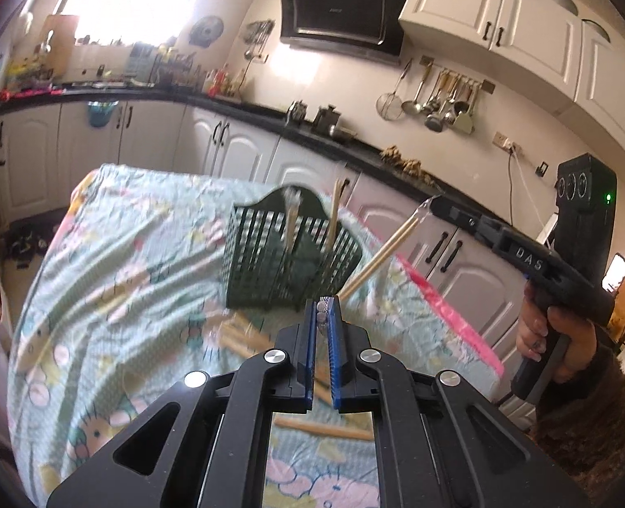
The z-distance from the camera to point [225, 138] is 1.159 m.
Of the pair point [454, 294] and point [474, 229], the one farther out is point [454, 294].
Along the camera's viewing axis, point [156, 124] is 1.160 m out.
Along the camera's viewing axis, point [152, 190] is 0.488 m out.
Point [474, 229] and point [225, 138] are 1.283 m apart.
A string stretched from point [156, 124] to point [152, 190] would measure 1.077 m.
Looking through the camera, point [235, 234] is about 0.276 m away.
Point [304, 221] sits 0.373 m from the camera.
